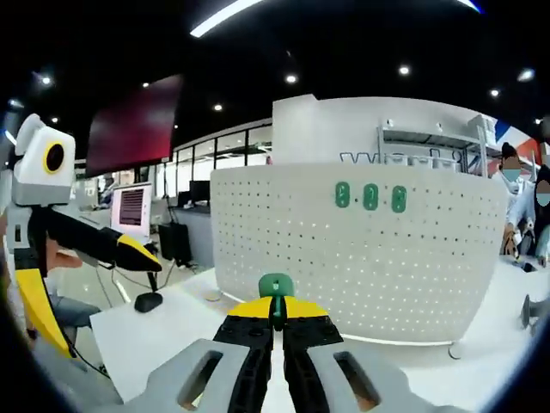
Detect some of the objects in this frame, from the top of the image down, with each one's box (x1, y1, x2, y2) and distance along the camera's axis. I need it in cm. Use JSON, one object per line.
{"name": "white pegboard", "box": [211, 164, 506, 342], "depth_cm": 27.0}
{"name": "computer monitor", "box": [190, 181, 211, 203], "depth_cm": 278.5}
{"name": "computer monitor", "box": [111, 182, 152, 243], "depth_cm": 61.2}
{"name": "computer monitor", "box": [177, 191, 191, 208], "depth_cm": 266.6}
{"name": "black computer mouse", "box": [134, 293, 163, 313], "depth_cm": 36.1}

